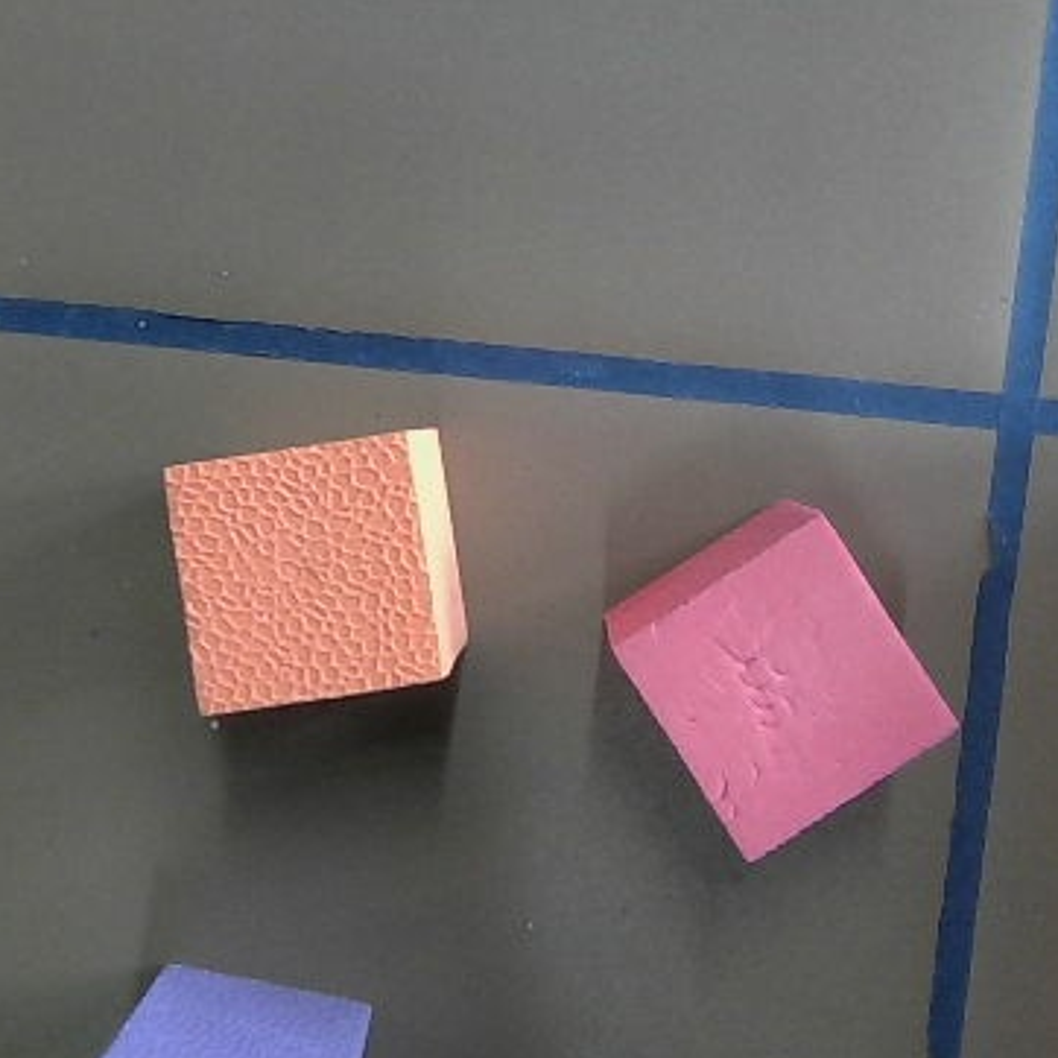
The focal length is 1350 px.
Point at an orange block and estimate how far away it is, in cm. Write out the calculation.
Position in the image: (314, 553)
Edges: (299, 447), (336, 695)
Size in pixels = sqrt((336 - 299)^2 + (695 - 447)^2) = 251 px
True size ≈ 5.9 cm
Depth = focal length * true size / size in pixels = 1350 * 5.9 / 251 = 31.7 cm
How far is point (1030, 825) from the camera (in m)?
0.378
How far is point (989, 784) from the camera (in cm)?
37.7
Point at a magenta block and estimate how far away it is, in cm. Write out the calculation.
Position in the image: (761, 650)
Edges: (673, 741), (882, 607)
Size in pixels = sqrt((882 - 673)^2 + (741 - 607)^2) = 248 px
True size ≈ 5.9 cm
Depth = focal length * true size / size in pixels = 1350 * 5.9 / 248 = 32.1 cm
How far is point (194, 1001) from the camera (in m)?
0.366
